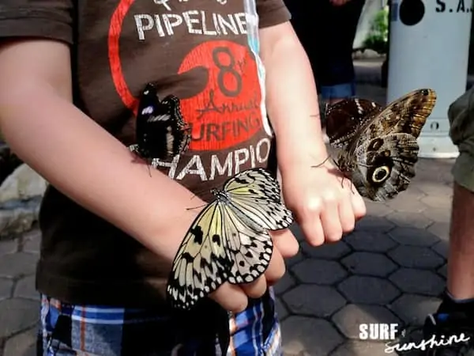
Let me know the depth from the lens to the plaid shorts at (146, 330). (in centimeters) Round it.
101cm
